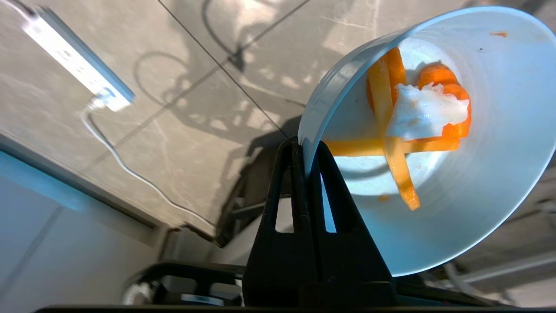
Input: What depth would a depth sensor at the camera report for the point at x=68, y=284? Use inches. Round it.
Output: 29 in
Input: between the point at x=144, y=114 and the point at x=125, y=27 which is further from camera
Output: the point at x=144, y=114
Input: How far is the point at x=274, y=107 from me, looking through this camera? Use inches. Round it.
Output: 26 in
Input: From where the camera stands, is the point at x=388, y=171 or the point at x=397, y=61 closer?
Output: the point at x=397, y=61
